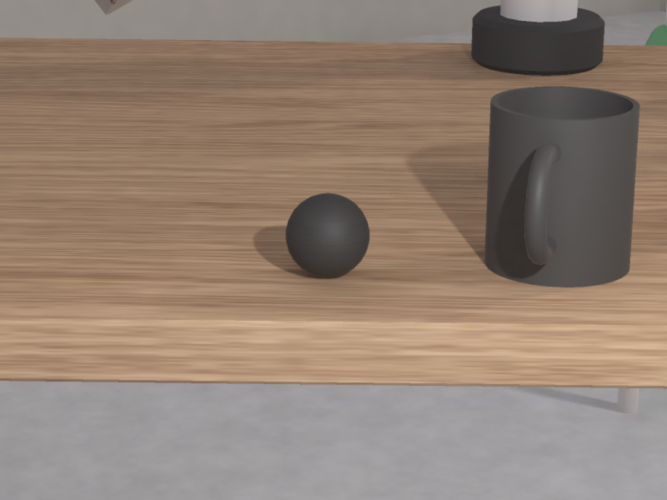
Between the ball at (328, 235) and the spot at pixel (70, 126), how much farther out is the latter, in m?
0.297 m.
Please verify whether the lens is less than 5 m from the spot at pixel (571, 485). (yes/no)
Yes.
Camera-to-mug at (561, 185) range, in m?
0.877 m.
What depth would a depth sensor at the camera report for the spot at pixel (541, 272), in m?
0.892 m.
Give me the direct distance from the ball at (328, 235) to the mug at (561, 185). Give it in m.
0.110 m.
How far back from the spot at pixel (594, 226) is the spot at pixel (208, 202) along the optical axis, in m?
0.135 m.
